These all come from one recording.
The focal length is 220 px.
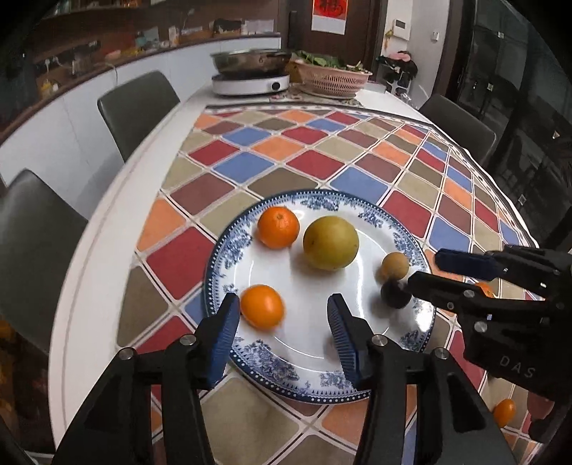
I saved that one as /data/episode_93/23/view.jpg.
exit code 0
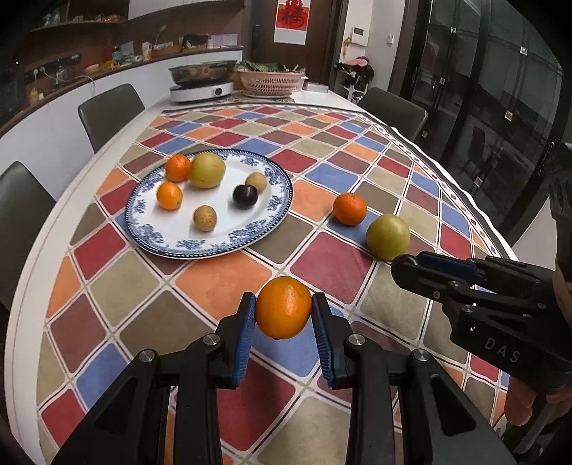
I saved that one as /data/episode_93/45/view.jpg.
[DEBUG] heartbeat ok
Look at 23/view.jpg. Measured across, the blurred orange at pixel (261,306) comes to 3 centimetres.
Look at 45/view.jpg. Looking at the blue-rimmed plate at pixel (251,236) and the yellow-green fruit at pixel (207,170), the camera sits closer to the blue-rimmed plate.
